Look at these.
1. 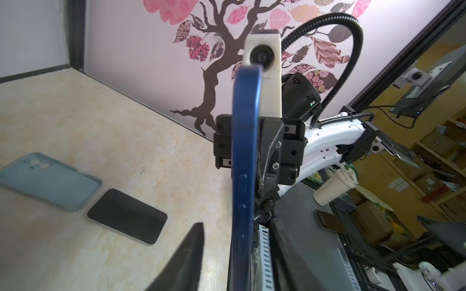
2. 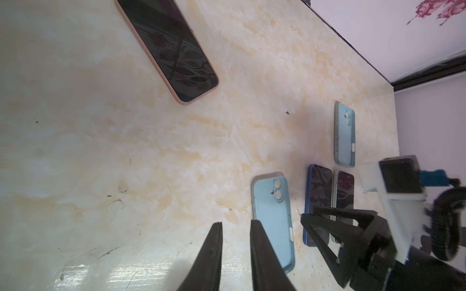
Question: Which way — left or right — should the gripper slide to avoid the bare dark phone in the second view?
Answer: left

